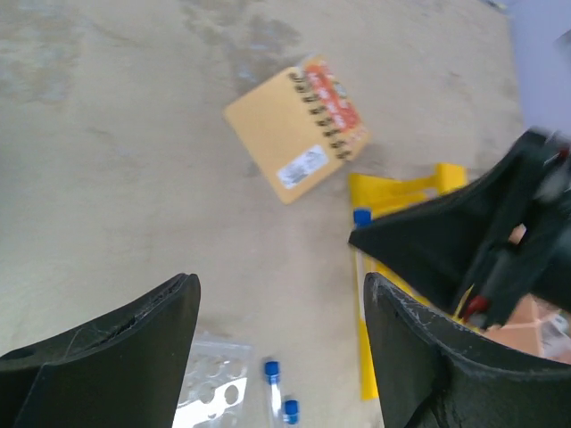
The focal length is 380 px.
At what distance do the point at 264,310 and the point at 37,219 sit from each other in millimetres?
185

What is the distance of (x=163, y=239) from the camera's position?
11.76 inches

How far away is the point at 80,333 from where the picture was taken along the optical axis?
8.7cm

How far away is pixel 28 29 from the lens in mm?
267

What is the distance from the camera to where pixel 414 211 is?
0.216 m

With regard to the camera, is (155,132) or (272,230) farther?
(272,230)

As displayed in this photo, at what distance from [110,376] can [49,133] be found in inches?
9.49

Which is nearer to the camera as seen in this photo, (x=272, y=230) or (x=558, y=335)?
(x=272, y=230)

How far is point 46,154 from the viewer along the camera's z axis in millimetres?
263

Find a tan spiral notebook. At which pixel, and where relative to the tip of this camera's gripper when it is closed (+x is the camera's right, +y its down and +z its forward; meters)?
(297, 127), offset (0.014, -0.107, 0.212)

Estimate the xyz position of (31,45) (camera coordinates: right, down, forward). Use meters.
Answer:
(-0.173, -0.115, 0.267)

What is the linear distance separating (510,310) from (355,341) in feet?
0.758

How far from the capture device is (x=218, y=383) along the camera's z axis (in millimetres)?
306

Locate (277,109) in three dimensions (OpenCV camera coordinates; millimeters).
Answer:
(-7, -96, 352)

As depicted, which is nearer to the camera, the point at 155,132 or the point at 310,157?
the point at 155,132

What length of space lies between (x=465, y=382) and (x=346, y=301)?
341 millimetres

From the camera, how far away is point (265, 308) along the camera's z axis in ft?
1.111

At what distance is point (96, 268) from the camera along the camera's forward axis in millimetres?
270
